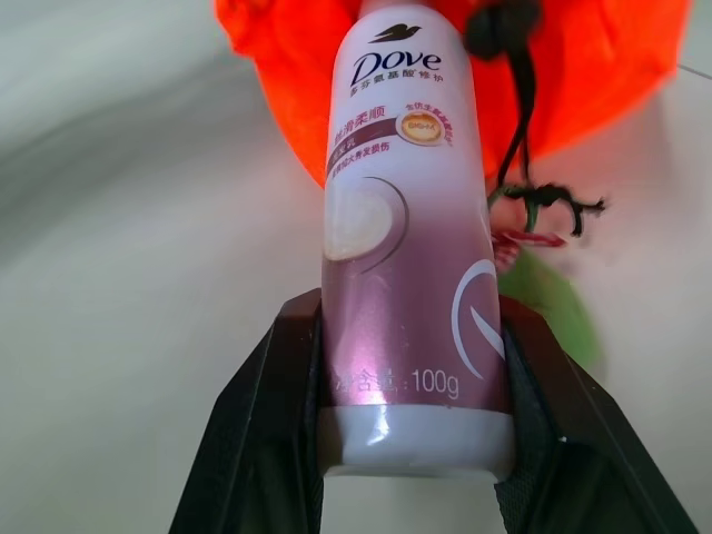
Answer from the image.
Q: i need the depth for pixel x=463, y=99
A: The camera is 10.0 centimetres from pixel x=463, y=99.
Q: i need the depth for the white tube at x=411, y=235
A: The camera is 7.6 centimetres from the white tube at x=411, y=235.
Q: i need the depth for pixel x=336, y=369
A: The camera is 7.1 centimetres from pixel x=336, y=369.
